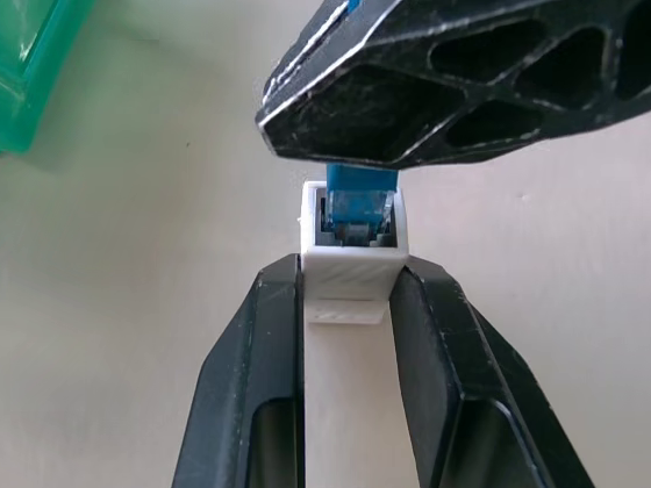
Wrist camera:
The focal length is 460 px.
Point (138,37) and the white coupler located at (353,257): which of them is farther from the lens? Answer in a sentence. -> As for point (138,37) and the white coupler located at (353,257), the farther away is point (138,37).
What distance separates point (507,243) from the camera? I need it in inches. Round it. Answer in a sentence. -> Point (507,243) appears at a camera distance of 5 inches.
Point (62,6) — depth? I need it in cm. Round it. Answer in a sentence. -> The distance from the camera to point (62,6) is 13 centimetres.
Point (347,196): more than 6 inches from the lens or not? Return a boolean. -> False
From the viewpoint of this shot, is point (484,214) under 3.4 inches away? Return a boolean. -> False
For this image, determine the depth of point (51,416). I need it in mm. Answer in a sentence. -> The range from the camera to point (51,416) is 101 millimetres.
